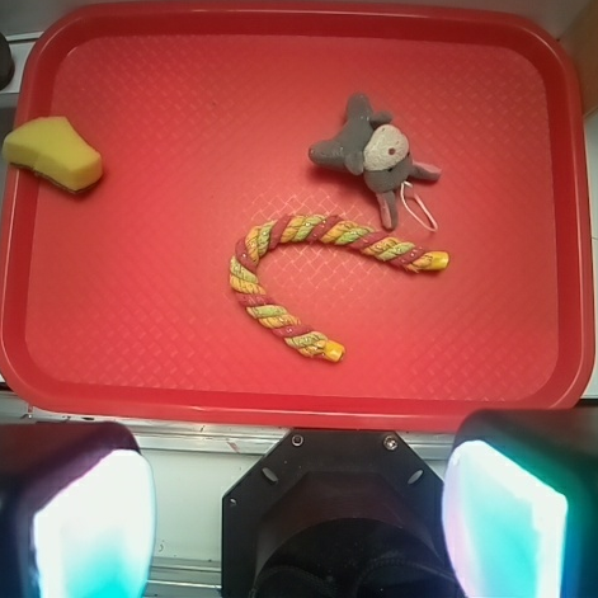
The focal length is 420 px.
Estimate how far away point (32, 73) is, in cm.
32.8
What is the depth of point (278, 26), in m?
0.335
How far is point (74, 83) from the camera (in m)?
0.339
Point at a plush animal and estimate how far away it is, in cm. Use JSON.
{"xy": [372, 152], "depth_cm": 30.5}
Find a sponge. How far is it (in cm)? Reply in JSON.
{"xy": [55, 155], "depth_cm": 30.9}
